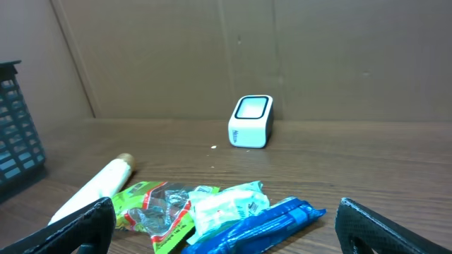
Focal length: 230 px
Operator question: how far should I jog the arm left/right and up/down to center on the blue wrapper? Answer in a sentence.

The horizontal and vertical correction to target the blue wrapper is 4.8cm to the right and 15.5cm down.

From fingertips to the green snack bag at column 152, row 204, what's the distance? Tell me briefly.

Distance from the fingertips to the green snack bag: 31.1cm.

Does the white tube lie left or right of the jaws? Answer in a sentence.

Compared with the jaws, the white tube is off to the left.

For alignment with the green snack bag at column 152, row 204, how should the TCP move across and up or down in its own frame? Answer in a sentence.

The in-plane displacement from the gripper axis to the green snack bag at column 152, row 204 amounts to 11.6cm to the left and 19.8cm down.

